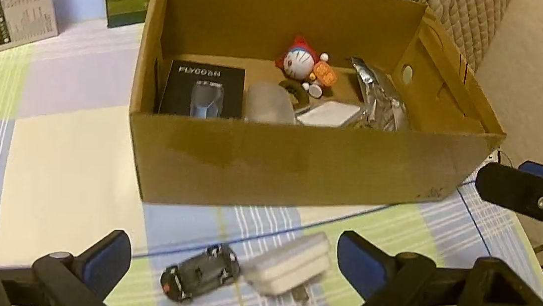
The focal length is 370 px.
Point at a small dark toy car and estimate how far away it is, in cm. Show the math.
Position in the image: (200, 272)
Opposite edges: (192, 257), (208, 293)
Size in pixels = sqrt((208 - 192)^2 + (293 - 257)^2) = 39 px
Real size: about 3.2 cm
Depth = focal length * real size / size in pixels = 370 * 3.2 / 39 = 30.4 cm
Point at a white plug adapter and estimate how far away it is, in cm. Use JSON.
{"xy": [289, 264], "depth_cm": 26.3}
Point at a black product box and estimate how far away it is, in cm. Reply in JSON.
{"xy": [203, 88], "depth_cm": 37.0}
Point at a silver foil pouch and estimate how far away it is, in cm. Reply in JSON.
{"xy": [379, 100], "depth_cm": 41.1}
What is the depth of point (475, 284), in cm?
7.2
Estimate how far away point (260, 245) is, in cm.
33.3
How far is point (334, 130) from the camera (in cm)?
25.3
